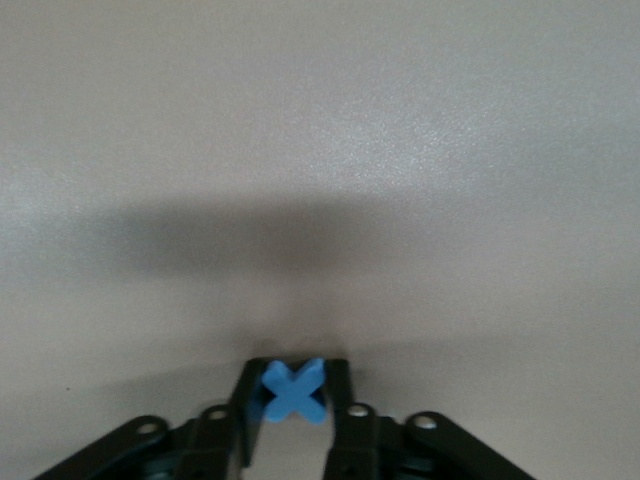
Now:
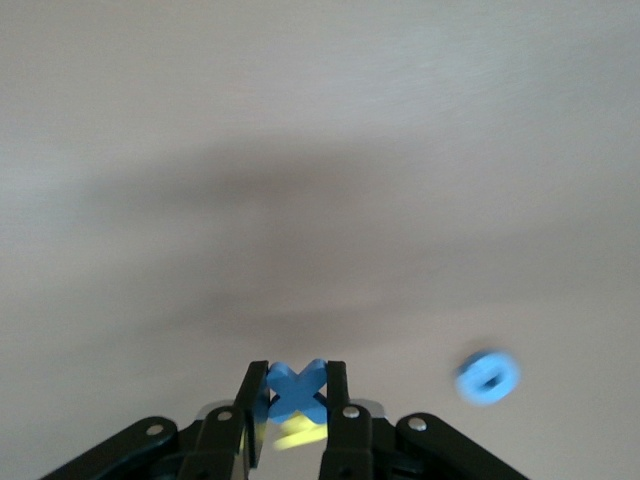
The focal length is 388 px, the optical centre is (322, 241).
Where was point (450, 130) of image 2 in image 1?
[320, 210]
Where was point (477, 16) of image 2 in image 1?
[357, 67]
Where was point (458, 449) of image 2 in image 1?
on the gripper
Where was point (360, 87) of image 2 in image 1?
[200, 143]
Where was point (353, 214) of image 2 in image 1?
[185, 312]
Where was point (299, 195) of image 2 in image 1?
[111, 279]
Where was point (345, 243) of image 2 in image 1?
[172, 352]
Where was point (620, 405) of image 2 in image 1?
out of view
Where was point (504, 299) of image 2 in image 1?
hidden
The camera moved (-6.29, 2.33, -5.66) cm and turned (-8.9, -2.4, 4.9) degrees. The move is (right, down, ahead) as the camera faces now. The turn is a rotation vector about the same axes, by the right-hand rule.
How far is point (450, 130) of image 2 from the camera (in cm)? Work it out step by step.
In image 1: (320, 210)
Lens distortion: small
Corrected for the turn = (320, 210) rotated by (8.9, 2.4, -4.9) degrees = (331, 148)
Shift in x = 331 - 450 = -119 px
Pixels from centre = 331 - 322 = 9 px
Depth = (focal length * move right - pixels from centre * move ahead) / shift = (388 * (-6.29) - 9 * (-5.66)) / (-119) = (-2440.52 - (-50.94)) / (-119) = -2389.58 / (-119) = 20.1 cm
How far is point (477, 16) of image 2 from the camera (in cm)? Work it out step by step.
In image 1: (357, 67)
Lens distortion: small
Corrected for the turn = (357, 67) rotated by (8.9, 2.4, -4.9) degrees = (358, -16)
Shift in x = 358 - 477 = -119 px
Pixels from centre = 358 - 322 = 36 px
Depth = (focal length * move right - pixels from centre * move ahead) / shift = (388 * (-6.29) - 36 * (-5.66)) / (-119) = (-2440.52 - (-203.76)) / (-119) = -2236.76 / (-119) = 18.8 cm
